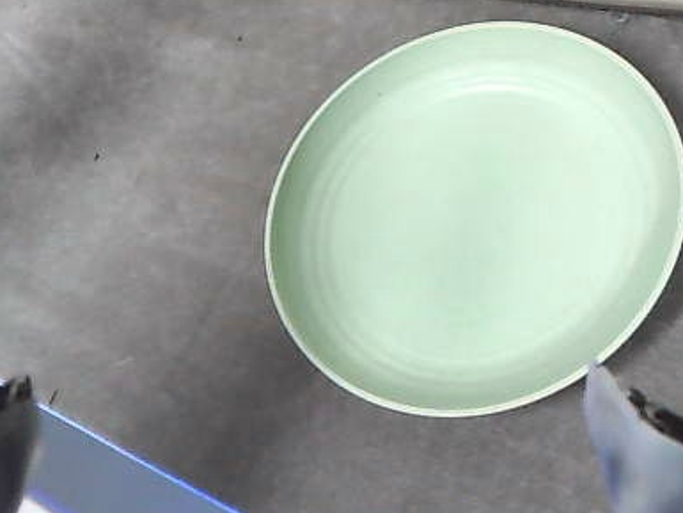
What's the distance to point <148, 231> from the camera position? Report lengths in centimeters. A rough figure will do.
Around 47 cm.

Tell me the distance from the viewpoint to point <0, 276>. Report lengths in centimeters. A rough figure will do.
Around 51 cm.

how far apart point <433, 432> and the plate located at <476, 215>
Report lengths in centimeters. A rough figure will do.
Around 10 cm.

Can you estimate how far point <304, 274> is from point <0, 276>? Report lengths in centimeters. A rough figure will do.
Around 22 cm.

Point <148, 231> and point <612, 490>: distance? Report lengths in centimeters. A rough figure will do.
Around 38 cm.

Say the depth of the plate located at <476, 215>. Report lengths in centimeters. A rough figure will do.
Around 38 cm.

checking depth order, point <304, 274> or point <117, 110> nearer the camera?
Point <304, 274>.

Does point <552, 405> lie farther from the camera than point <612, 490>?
Yes.

